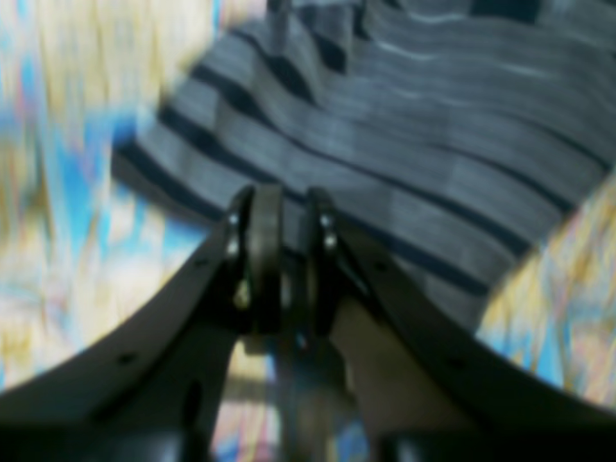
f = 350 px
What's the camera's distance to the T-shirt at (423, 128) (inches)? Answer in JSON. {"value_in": 7.3}
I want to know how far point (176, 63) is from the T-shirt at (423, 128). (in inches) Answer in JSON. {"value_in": 5.2}
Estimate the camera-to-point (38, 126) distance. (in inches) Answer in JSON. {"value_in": 6.3}
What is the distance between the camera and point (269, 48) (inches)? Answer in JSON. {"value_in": 7.1}
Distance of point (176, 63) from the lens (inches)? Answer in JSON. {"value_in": 7.0}
